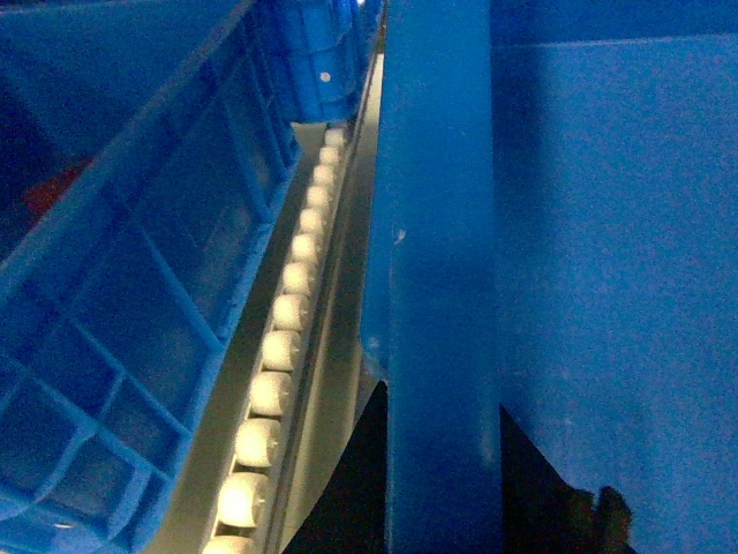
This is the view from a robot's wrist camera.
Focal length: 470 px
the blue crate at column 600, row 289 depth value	22.6 cm.
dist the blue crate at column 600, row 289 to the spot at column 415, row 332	19.0 cm.
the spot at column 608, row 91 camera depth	25.8 cm.
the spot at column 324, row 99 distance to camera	48.7 cm.
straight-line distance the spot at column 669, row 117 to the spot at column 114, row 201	29.1 cm.
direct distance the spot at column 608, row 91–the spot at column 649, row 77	2.6 cm.
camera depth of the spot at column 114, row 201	22.3 cm.
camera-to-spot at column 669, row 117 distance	25.2 cm.
